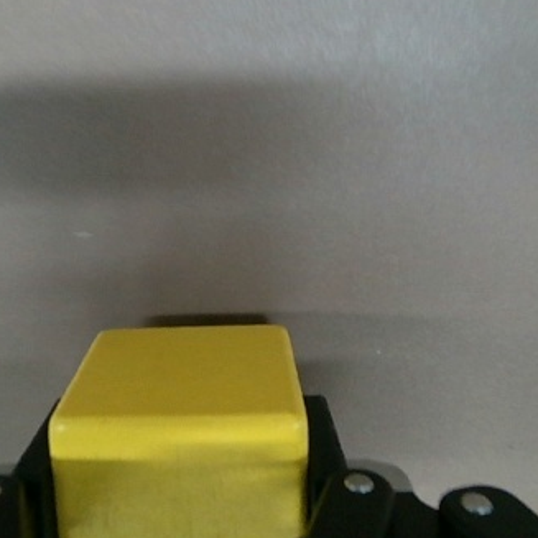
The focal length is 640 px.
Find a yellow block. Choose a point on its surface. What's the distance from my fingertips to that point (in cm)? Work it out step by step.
Where the fingertips would meet: pixel (190, 426), depth ≈ 16.4 cm
Yellow block: pixel (180, 438), depth ≈ 12.1 cm
Ahead = object depth - fingertip depth = 12.1 - 16.4 = -4.3 cm
Right of the fingertips ≈ 0.1 cm
Down from the fingertips ≈ -1.3 cm
Total distance = sqrt(ahead^2 + right^2 + down^2) = sqrt((-4.3)^2 + 0.1^2 + (-1.3)^2) = 4.5 cm
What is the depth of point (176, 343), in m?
0.156
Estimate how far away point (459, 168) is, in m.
0.164
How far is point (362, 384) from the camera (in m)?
0.176
